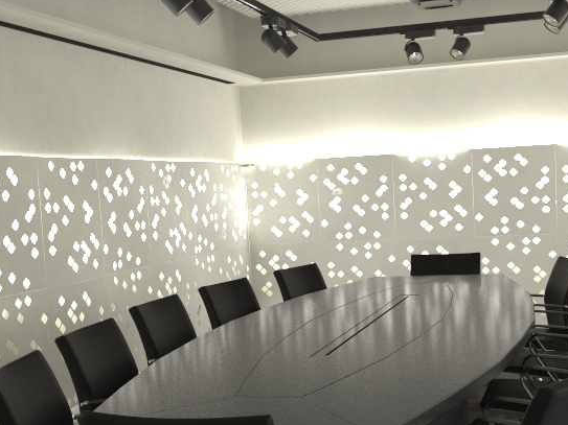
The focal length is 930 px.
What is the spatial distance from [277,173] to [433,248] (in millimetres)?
1412

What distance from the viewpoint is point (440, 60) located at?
708 centimetres

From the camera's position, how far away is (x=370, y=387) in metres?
2.40

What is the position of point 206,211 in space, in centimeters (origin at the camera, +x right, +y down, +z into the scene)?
(-55, -1, 664)

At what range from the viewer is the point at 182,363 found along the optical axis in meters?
2.90

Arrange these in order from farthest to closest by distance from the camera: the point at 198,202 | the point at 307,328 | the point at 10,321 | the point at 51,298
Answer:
the point at 198,202, the point at 51,298, the point at 10,321, the point at 307,328

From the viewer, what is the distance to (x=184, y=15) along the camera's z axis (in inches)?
259

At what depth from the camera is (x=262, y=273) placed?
7.58 meters

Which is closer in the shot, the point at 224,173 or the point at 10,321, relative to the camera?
the point at 10,321

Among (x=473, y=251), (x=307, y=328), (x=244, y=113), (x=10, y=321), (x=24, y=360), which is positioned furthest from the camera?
(x=244, y=113)

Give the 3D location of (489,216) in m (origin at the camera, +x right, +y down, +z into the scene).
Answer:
(1.52, 0.03, 6.88)

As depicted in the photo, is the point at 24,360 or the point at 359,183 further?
the point at 359,183

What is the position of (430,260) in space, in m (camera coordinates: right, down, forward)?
(0.88, 0.29, 5.53)

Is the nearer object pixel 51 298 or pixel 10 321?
pixel 10 321

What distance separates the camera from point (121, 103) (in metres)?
5.61

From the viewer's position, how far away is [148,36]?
6008mm

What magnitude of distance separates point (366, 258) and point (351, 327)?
373 cm

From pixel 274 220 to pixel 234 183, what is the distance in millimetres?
444

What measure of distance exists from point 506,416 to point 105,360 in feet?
7.42

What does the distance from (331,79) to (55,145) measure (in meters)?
2.98

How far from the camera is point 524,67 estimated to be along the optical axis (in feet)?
22.6

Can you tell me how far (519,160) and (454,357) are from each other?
4.27 metres

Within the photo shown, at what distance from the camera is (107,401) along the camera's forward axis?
2.41m
